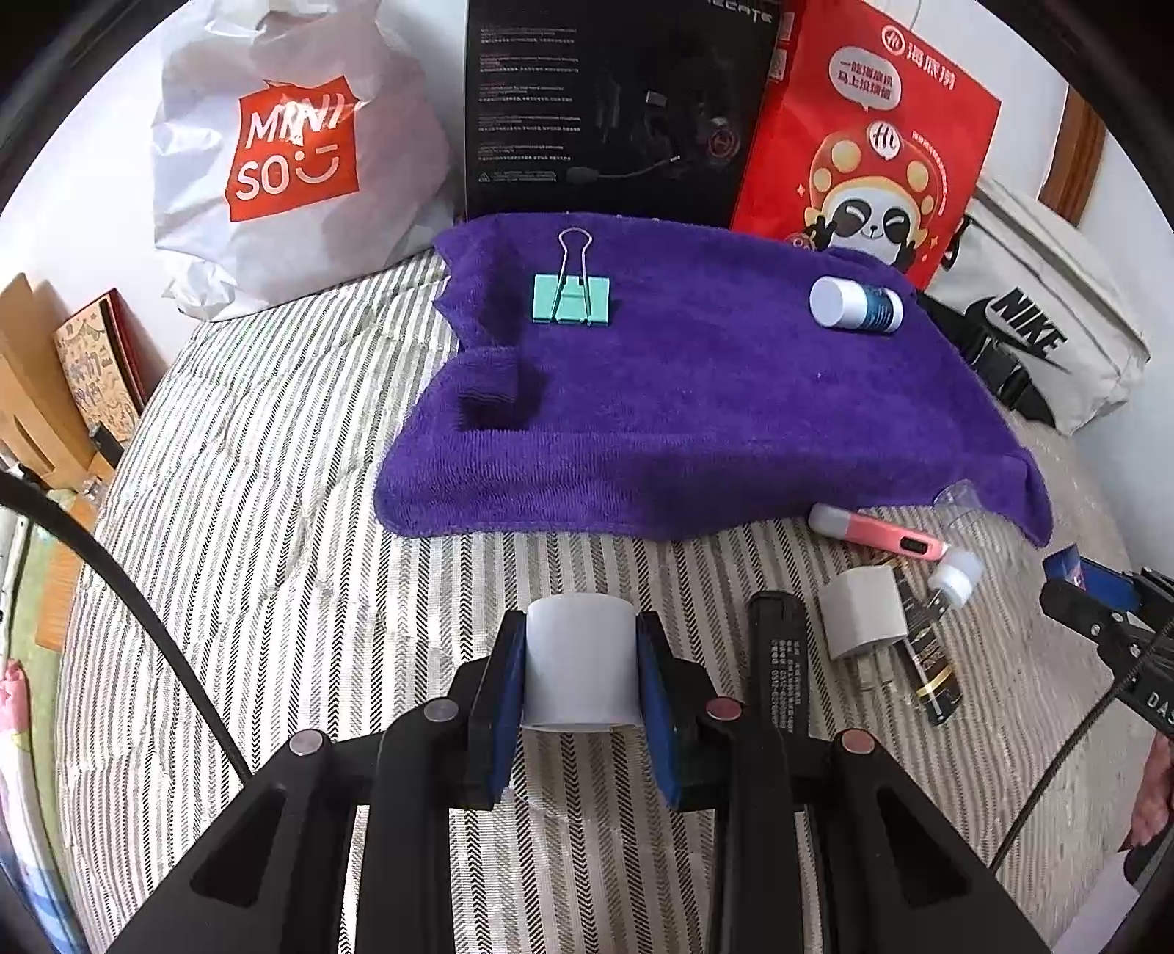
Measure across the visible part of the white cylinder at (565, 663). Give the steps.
Real size: about 2.6 cm
Edges: (526, 663), (637, 663)
Apparent size = 637 - 526 = 111 px
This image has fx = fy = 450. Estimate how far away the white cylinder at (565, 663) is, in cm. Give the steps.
Depth = focal length * real size / apparent size = 450 * 2.6 / 111 = 10.5 cm
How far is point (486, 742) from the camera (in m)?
0.072
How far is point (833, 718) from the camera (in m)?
0.134
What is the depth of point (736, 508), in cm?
16.5
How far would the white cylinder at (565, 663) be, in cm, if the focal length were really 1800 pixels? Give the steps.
Depth = focal length * real size / apparent size = 1800 * 2.6 / 111 = 42.2 cm
